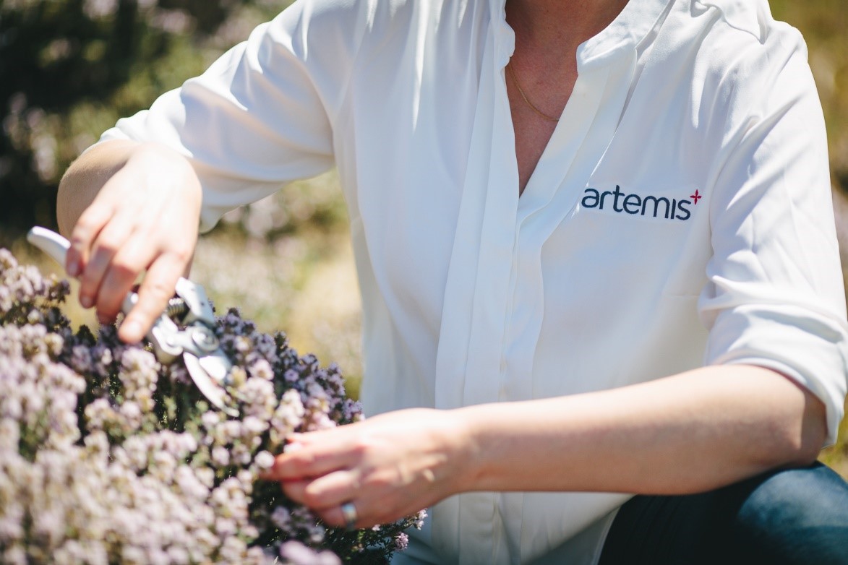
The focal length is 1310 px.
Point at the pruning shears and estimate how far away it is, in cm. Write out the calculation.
Pixel: (172, 328)
Edge pixels: (37, 226), (236, 411)
Apparent span = sqrt((236 - 37)**2 + (411 - 226)**2) = 272 px
True span ~ 18.5 cm
Distance from the camera = focal length * true span / apparent span = 1310 * 18.5 / 272 = 89.1 cm
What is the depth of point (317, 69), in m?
1.125
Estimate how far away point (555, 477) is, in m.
0.880
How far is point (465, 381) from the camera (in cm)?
104.5
